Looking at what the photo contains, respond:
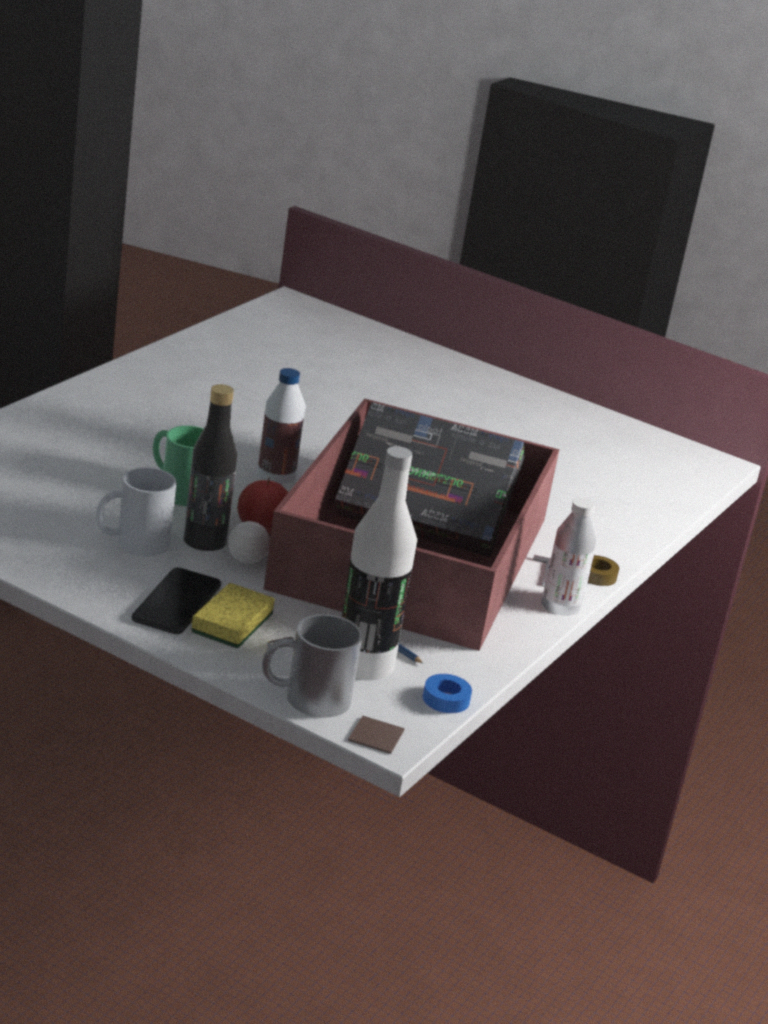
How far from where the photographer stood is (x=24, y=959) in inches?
120.22

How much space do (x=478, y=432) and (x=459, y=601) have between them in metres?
0.351

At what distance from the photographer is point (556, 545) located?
2516 mm

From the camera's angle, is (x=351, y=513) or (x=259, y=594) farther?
(x=351, y=513)

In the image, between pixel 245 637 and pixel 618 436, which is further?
pixel 618 436

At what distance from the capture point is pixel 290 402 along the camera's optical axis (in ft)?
8.882

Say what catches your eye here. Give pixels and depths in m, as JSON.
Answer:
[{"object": "mug", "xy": [319, 665], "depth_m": 2.219}]

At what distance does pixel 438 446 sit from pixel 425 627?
333 mm

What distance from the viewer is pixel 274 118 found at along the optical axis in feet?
18.245

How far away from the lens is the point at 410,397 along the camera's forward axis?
3.096 metres

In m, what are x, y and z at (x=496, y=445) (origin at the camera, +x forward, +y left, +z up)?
(2.667, -0.160, 0.094)

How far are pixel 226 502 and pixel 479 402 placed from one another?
711mm

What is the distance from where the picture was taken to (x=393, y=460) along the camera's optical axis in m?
2.221

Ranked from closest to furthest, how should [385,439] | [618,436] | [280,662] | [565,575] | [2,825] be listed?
[280,662] < [565,575] < [385,439] < [618,436] < [2,825]

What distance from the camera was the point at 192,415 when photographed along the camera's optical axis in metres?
2.920

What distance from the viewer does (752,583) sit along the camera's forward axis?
14.869ft

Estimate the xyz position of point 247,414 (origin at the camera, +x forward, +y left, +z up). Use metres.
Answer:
(2.951, 0.215, 0.153)

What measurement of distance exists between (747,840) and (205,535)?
155.1 centimetres
